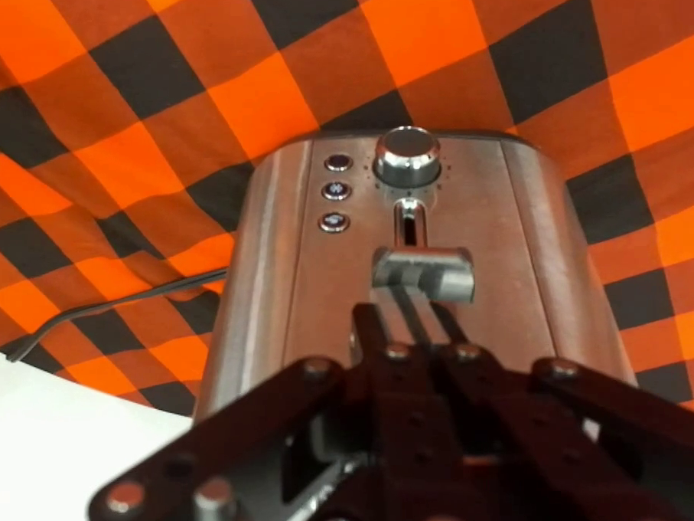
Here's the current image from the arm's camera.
[request] How distant is the surface at (x=96, y=368) from the round chrome knob @ (x=408, y=156)? Round it. Tell me briefly.
[reply] It's about 32 centimetres.
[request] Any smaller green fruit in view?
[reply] No.
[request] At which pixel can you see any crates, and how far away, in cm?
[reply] I don't see the crates anywhere in the frame.
